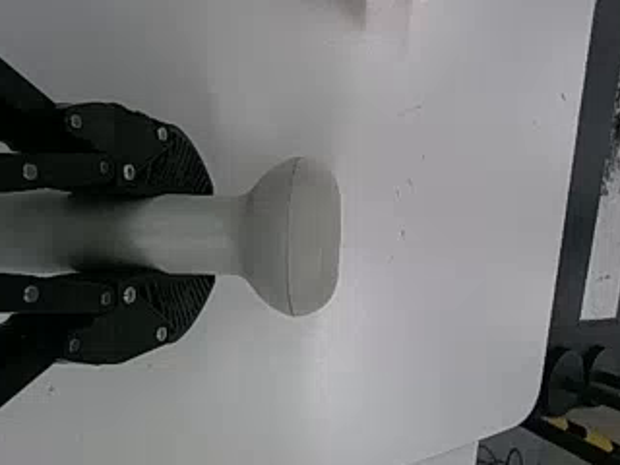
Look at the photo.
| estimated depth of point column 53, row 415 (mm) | 199 |
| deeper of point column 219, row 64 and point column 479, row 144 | point column 479, row 144 |
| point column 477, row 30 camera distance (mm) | 307 |
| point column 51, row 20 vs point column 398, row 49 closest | point column 51, row 20 |
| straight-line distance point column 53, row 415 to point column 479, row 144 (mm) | 317 |
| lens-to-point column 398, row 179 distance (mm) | 285 |
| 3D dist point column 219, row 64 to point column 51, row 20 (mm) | 71 |
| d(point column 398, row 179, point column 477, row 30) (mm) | 136 |
